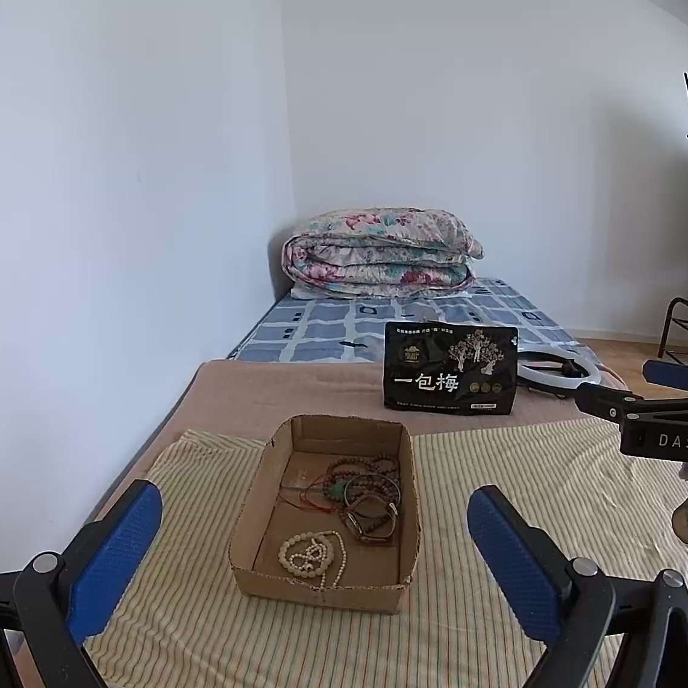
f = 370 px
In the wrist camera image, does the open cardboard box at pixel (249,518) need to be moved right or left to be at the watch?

Right

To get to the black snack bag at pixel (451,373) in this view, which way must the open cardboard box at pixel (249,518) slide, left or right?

Right

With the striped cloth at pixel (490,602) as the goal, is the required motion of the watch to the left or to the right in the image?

Right

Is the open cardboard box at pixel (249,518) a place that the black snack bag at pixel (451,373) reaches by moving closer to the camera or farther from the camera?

Closer

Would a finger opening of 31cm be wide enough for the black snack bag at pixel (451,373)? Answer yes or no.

Yes

